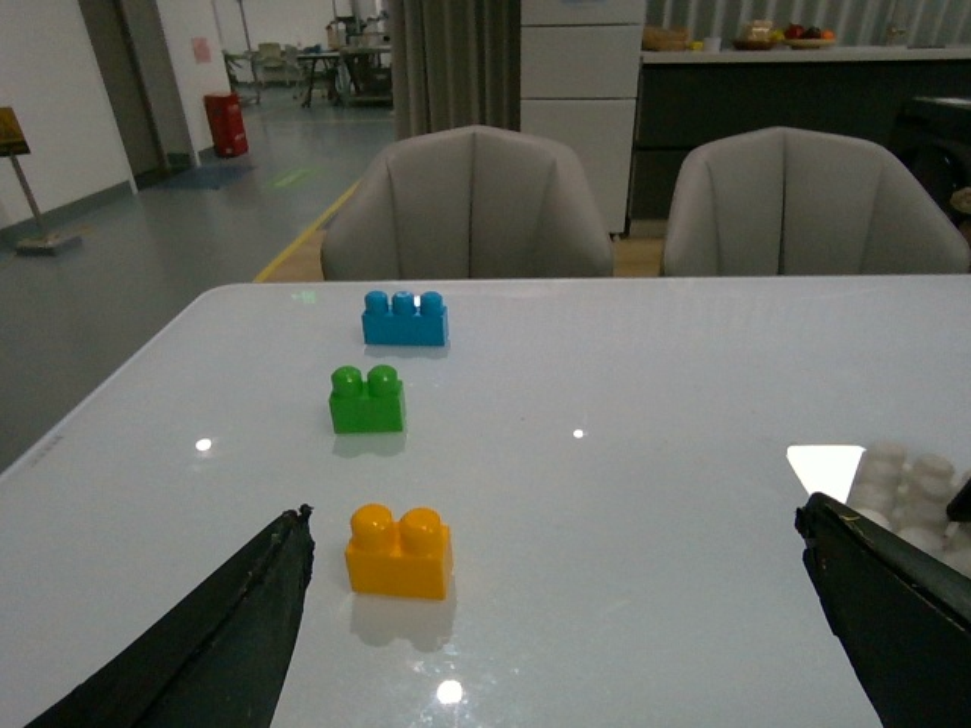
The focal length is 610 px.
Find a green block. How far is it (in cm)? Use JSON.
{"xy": [369, 405], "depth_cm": 53.8}
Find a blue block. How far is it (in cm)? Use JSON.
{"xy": [399, 325], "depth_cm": 69.4}
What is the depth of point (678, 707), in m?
0.332
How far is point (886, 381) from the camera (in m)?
0.618
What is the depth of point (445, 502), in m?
0.476
